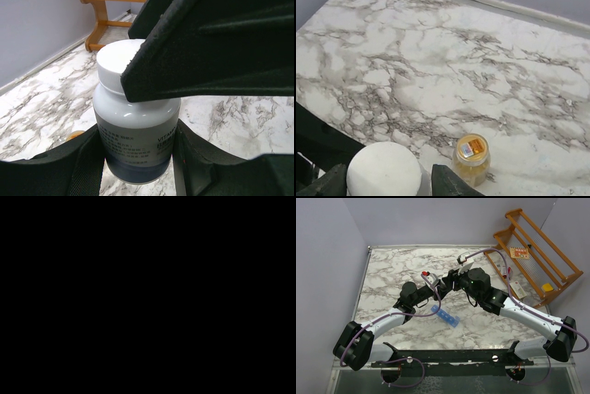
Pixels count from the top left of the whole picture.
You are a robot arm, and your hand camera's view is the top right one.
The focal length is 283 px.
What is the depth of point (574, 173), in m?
0.403
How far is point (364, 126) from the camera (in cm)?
50.5
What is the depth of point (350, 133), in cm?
50.4
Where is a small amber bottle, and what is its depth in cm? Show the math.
Location: (472, 157)
Endpoints: (452, 160), (489, 160)
Apparent span = 489 - 452 = 37 px
Actual span ≈ 4.7 cm
Distance = focal length * actual span / apparent span = 283 * 4.7 / 37 = 35.9 cm
